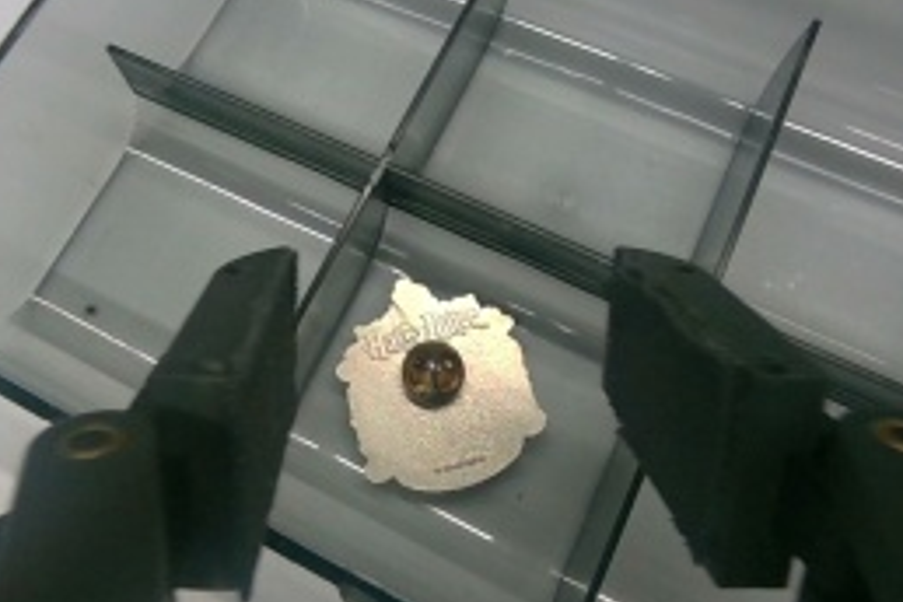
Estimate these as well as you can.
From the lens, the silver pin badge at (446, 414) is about 5.5 in away.
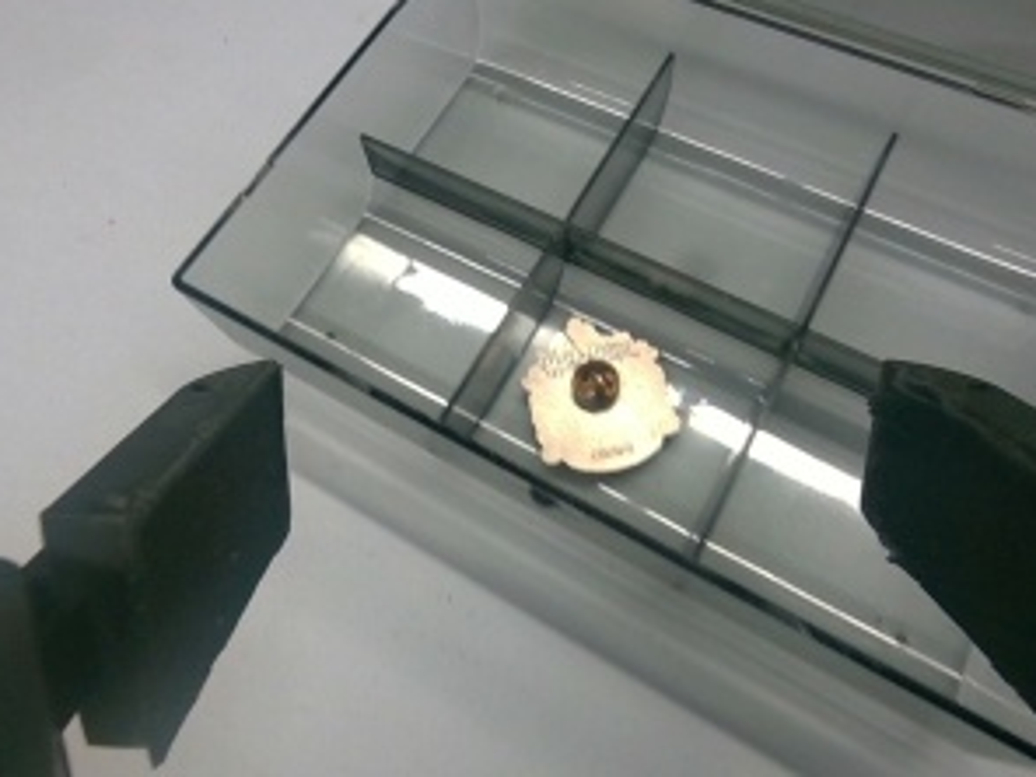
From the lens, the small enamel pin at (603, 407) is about 7.1 in away.
